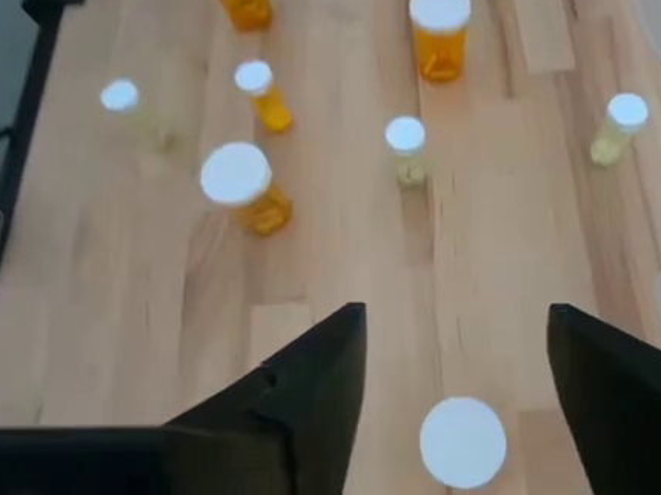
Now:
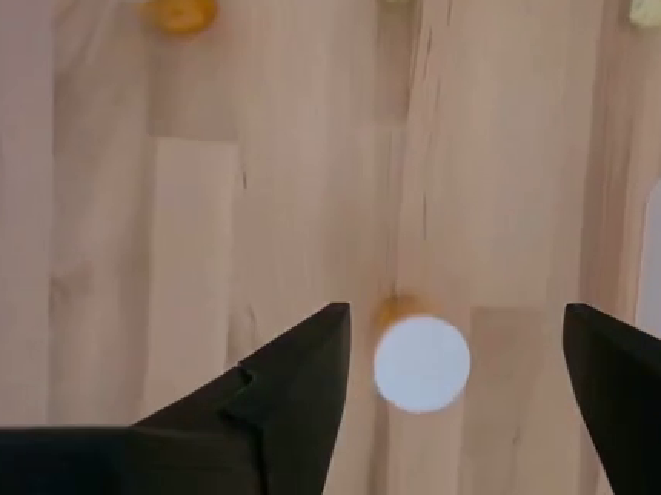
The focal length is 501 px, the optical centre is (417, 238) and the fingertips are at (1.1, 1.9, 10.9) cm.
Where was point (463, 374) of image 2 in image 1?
[501, 449]
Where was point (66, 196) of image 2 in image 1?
[187, 357]
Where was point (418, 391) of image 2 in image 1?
[463, 469]
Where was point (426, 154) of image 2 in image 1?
[452, 288]
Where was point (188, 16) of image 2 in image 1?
[272, 220]
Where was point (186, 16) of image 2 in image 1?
[271, 220]
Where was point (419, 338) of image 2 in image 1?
[458, 419]
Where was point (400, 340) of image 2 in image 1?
[442, 421]
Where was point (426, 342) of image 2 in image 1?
[465, 422]
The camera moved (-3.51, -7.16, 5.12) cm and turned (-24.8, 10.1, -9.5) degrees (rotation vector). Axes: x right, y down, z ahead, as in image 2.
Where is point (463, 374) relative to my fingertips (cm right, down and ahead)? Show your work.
In image 1: (501, 449)
Lens distortion: small
With the camera's turn undone = (501, 449) rotated by (24.8, -10.1, 9.5) degrees = (392, 223)
Parallax in y = 223 − 374 = -151 px
Pixels from centre = 223 − 238 = -15 px
Depth = (focal length × move down − pixels from centre × move ahead) ÷ parallax = (501 × (-7.16) − (-15) × 5.12) ÷ (-151) = (-3587.16 − (-76.8)) ÷ (-151) = -3510.36 ÷ (-151) = 23.2 cm
Right of the camera = (x − centre x) × depth ÷ focal length = (463 − 417) × 23.2 ÷ 501 = 2.1 cm
Down from the camera = (y − centre y) × depth ÷ focal length = (374 − 238) × 23.2 ÷ 501 = 6.3 cm
Offset = (right, down, depth) − fingertips = (2.1, 6.3, 23.2) − (1.1, 1.9, 10.9) = (1.0, 4.4, 12.3) cm
Would the fingertips close on that exact spot? no
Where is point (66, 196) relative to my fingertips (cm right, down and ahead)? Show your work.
In image 1: (187, 357)
Lens distortion: small
With the camera's turn undone = (187, 357) rotated by (24.8, -10.1, 9.5) degrees = (66, 85)
Parallax in y = 85 − 196 = -111 px
Pixels from centre = 85 − 238 = -153 px
Depth = (focal length × move down − pixels from centre × move ahead) ÷ parallax = (501 × (-7.16) − (-153) × 5.12) ÷ (-111) = (-3587.16 − (-783.36)) ÷ (-111) = -2803.8 ÷ (-111) = 25.3 cm
Right of the camera ≈ -17.9 cm
Down from the camera ≈ -2.2 cm
Offset = (right, down, depth) − fingertips = (-17.9, -2.2, 25.3) − (1.1, 1.9, 10.9) = (-19.0, -4.1, 14.4) cm
Would the fingertips close on that exact spot? no
